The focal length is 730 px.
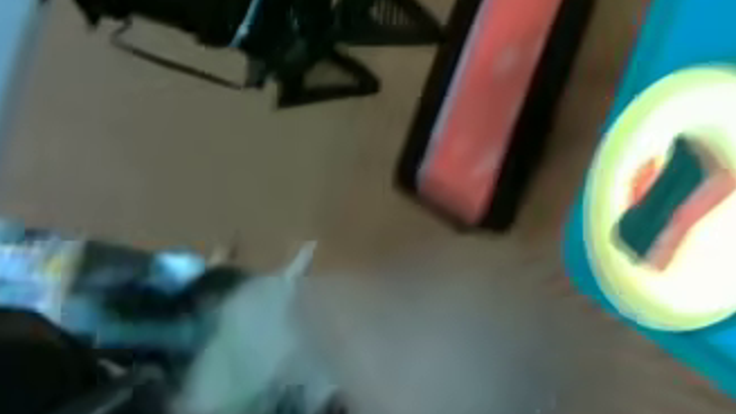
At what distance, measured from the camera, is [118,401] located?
3.58 inches

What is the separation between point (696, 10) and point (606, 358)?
278 mm

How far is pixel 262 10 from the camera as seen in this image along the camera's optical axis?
18.03 inches

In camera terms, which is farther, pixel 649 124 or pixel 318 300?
pixel 318 300

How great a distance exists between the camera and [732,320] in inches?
17.80

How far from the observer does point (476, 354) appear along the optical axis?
2.251 ft

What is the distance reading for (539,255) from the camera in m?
0.636

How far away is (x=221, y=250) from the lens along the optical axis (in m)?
1.003

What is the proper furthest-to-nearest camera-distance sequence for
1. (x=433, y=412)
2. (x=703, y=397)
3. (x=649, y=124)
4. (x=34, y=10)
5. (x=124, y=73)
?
1. (x=124, y=73)
2. (x=433, y=412)
3. (x=649, y=124)
4. (x=703, y=397)
5. (x=34, y=10)

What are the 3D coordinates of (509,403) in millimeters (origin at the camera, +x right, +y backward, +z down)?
(124, -635, 169)

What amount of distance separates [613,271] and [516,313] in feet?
0.425

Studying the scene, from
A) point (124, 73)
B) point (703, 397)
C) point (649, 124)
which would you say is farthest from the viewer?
point (124, 73)

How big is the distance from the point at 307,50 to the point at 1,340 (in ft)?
0.745

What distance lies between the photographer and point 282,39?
0.468m

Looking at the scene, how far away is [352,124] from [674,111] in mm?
566

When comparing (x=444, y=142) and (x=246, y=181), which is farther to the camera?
(x=246, y=181)

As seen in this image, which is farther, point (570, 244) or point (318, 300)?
point (318, 300)

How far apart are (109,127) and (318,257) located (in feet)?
1.027

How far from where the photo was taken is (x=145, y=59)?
90.1 centimetres

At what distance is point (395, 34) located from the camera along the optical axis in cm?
46.2

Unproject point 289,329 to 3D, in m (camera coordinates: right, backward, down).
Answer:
(-0.103, -1.062, 0.167)

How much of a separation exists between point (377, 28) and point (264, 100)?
0.537 metres

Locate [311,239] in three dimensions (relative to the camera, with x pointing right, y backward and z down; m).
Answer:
(-0.073, -1.049, 0.043)
